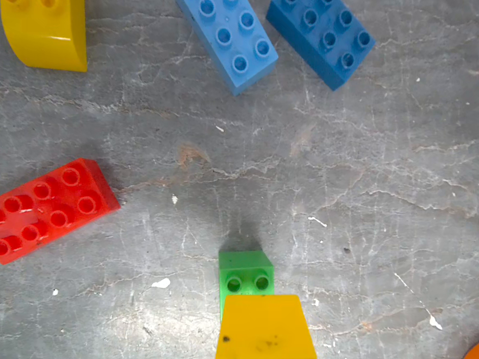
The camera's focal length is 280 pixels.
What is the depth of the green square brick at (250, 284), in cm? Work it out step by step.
Actual size ≈ 3.1 cm
Opposite edges: (219, 285), (273, 284)
Apparent size = √((273 − 219)² + (285 − 284)²) = 54 px
Distance from the camera = focal length × actual size ÷ apparent size = 280 × 3.1 ÷ 54 = 16.1 cm
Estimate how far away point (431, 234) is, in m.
0.221
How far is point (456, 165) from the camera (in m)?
0.218
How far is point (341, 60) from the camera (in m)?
0.168
